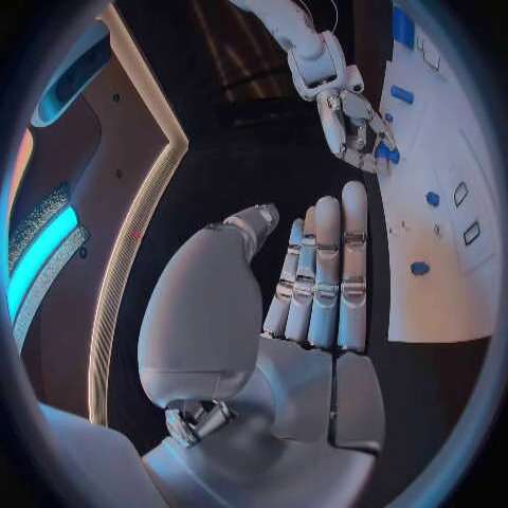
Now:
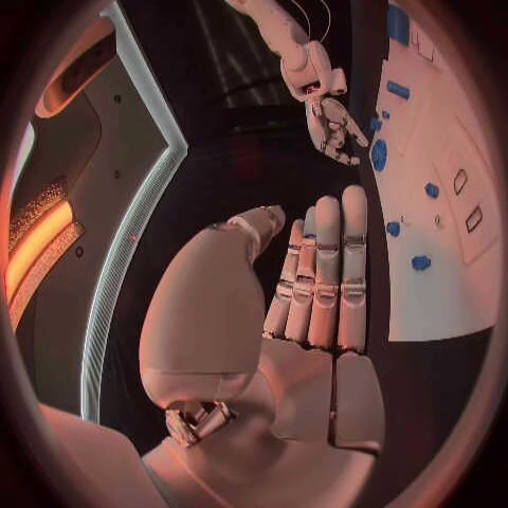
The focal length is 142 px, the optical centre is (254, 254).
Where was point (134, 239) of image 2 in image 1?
[137, 237]
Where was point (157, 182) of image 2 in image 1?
[158, 179]
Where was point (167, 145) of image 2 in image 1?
[168, 141]
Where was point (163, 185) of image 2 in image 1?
[164, 182]
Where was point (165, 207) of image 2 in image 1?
[167, 204]
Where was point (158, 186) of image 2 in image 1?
[159, 183]
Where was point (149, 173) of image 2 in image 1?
[150, 170]
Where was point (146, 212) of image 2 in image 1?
[148, 209]
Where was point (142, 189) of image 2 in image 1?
[143, 187]
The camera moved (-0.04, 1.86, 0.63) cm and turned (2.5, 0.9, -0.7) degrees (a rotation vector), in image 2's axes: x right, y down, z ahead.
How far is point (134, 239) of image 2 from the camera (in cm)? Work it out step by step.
Same point in image 1: (137, 237)
Lens distortion: too large to triangulate
Depth ≈ 109.0 cm
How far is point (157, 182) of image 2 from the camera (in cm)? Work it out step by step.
Same point in image 1: (158, 179)
Lens distortion: too large to triangulate
Depth ≈ 135.7 cm
